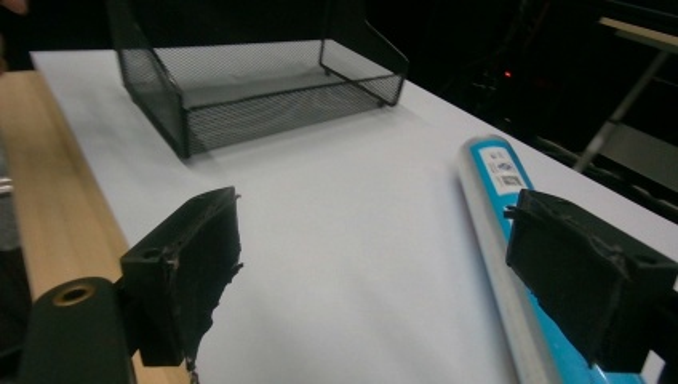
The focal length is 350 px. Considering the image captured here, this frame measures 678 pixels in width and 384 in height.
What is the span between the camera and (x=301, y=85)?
519 millimetres

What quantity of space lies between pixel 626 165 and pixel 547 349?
1.878 m

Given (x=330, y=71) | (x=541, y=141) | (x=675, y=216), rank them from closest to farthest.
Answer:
(x=330, y=71) → (x=675, y=216) → (x=541, y=141)

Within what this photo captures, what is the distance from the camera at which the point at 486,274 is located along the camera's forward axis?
290 millimetres

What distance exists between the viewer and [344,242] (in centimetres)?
28.8

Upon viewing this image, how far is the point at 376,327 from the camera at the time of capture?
0.233 meters

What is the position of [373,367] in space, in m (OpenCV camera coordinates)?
(0.021, 0.107, 0.211)

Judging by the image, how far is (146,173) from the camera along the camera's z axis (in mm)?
305

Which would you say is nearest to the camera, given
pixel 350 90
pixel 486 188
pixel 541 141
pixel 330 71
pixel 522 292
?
pixel 522 292

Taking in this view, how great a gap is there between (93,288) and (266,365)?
0.162 metres

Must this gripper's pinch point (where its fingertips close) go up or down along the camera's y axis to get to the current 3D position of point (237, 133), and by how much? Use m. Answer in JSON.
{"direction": "up", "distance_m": 0.065}

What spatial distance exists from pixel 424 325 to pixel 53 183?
307 mm

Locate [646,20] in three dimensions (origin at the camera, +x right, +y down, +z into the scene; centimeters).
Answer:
(95.7, -53.2, 107.5)

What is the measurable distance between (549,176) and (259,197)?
369 mm

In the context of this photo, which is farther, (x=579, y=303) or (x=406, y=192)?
(x=406, y=192)

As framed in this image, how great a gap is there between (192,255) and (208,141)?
284 millimetres

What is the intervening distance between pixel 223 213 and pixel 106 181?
0.869ft

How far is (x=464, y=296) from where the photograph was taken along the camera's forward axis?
0.267 metres

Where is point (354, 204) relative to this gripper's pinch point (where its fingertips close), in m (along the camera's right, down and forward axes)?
(0.006, 0.005, 0.215)

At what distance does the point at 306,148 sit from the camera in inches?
15.21

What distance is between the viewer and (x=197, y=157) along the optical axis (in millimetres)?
335

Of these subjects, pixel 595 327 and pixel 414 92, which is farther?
pixel 414 92

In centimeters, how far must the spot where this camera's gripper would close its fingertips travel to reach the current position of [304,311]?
14.4

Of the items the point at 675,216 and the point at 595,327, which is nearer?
the point at 595,327

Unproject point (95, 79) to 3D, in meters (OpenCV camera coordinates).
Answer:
(-0.293, -0.135, 0.415)

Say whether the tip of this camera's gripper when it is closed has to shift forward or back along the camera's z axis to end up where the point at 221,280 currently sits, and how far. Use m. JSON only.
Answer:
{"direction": "back", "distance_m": 0.028}

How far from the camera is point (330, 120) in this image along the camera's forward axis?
439 millimetres
